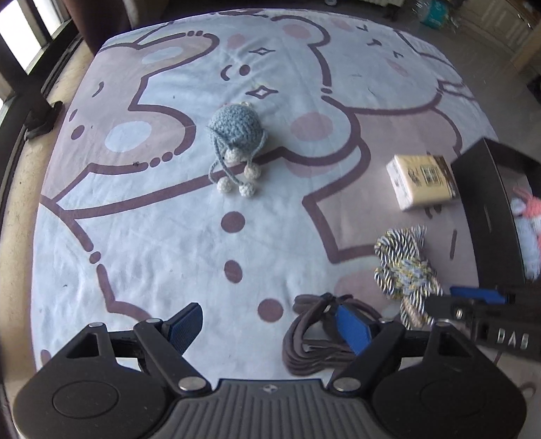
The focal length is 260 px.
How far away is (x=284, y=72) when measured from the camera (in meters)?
0.315

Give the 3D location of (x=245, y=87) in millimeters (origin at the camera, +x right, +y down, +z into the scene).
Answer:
(-31, -168, 302)

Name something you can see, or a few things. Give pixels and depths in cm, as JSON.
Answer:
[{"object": "blue crochet toy", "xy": [235, 138], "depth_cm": 22.4}, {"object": "coiled brown strap", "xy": [312, 338], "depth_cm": 20.5}]

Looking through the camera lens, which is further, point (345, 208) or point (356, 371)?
point (345, 208)

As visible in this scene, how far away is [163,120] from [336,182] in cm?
21.3

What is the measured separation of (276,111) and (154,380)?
29.0 cm

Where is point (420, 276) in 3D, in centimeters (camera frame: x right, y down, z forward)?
(12.6, 4.5, 19.1)

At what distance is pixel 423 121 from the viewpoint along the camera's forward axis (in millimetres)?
302

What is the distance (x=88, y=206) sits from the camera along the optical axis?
24.9 cm

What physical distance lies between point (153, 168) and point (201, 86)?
13.1 cm

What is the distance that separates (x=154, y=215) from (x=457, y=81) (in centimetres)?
56.2

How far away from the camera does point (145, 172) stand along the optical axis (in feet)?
0.853

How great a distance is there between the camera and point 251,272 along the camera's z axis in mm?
227

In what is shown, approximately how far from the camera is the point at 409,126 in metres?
0.295

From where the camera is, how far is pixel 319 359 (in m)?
0.194

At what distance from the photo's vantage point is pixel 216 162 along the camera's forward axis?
26.1 centimetres

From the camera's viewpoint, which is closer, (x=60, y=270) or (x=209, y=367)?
(x=209, y=367)

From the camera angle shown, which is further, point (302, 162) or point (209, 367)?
point (302, 162)
